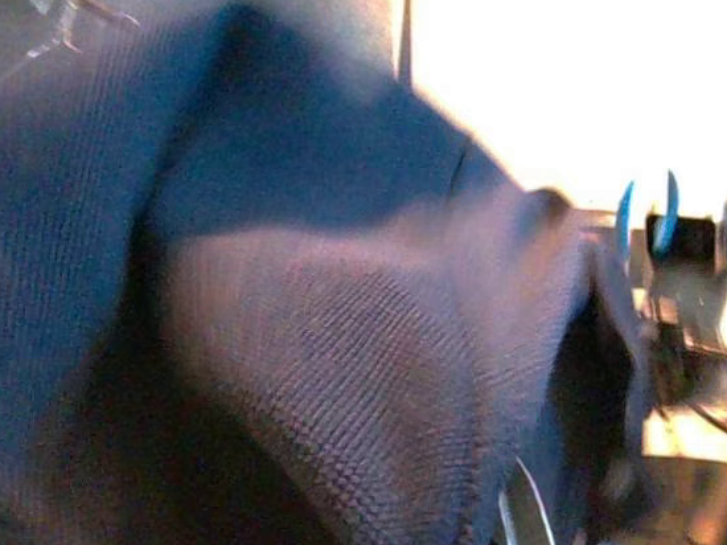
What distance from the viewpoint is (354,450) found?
58 mm

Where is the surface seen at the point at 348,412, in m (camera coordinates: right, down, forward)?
(-0.002, 0.015, 0.060)

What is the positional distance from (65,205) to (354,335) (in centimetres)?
3.8

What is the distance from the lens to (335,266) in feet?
0.24

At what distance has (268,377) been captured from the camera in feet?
0.20

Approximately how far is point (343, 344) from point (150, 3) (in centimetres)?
6.1

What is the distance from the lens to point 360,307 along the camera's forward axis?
67 mm

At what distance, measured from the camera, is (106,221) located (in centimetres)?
6.6

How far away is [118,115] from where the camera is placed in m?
0.07

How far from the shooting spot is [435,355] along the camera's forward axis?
0.218 ft

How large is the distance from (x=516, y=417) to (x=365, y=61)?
0.237ft

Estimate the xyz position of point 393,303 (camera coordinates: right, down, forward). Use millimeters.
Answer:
(4, 4, 69)

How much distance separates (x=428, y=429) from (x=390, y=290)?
0.74 inches

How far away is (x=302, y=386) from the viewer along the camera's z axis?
2.38 inches

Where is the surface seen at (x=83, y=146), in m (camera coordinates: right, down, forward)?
(-0.035, -0.016, 0.067)

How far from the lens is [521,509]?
0.07m

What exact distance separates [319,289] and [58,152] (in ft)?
0.12

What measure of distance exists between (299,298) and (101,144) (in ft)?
0.10
